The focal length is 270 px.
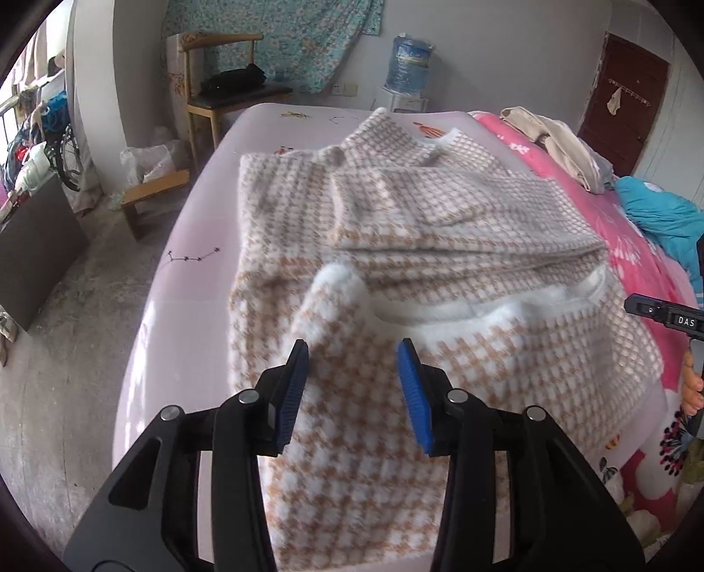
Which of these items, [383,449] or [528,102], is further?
[528,102]

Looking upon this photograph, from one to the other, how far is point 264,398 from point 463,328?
0.407 ft

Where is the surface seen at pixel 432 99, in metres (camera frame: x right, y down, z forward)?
(0.545, -1.263, 1.515)

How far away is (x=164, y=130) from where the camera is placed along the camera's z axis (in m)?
1.035

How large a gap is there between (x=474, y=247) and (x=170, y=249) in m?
0.270

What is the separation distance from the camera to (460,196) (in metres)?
0.247

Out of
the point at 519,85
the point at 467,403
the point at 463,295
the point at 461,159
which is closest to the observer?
the point at 467,403

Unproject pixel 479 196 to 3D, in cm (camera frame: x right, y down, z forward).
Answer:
(12.8, -8.6, 24.5)

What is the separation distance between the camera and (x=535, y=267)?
226mm

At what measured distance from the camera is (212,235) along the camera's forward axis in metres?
0.223

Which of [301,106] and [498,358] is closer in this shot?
[498,358]

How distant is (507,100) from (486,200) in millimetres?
2150

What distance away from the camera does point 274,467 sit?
0.304 ft

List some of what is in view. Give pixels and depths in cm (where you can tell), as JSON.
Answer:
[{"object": "water jug", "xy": [411, 61]}, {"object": "large fuzzy tan-and-white houndstooth sweater", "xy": [440, 229], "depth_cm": 21.7}, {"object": "wooden chair", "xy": [219, 101], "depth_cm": 76.2}, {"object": "blue cloth", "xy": [660, 216]}, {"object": "lilac bed sheet", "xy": [185, 281], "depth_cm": 18.9}]

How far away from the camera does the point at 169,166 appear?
37.06 inches

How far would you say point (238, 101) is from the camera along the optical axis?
2.607ft

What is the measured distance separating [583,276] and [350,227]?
0.892 feet

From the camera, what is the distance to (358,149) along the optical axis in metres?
0.327
